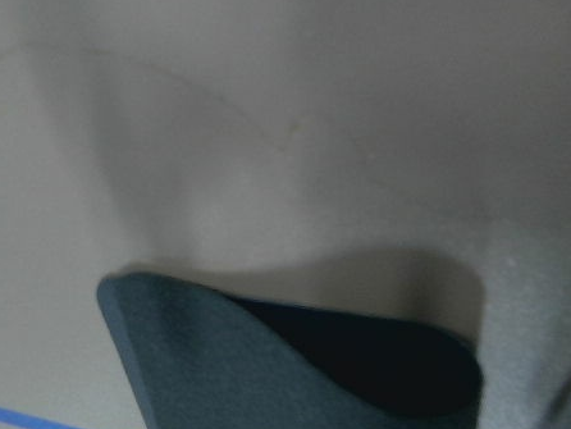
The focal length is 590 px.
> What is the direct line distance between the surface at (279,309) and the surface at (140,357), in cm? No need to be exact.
~5 centimetres.
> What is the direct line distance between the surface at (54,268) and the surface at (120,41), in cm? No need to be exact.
~8 centimetres.
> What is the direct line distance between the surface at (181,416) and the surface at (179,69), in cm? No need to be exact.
~11 centimetres.
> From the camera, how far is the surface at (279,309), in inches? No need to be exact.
~6 inches.
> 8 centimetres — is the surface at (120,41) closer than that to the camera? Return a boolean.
False
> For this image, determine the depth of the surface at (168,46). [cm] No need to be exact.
~12 centimetres.
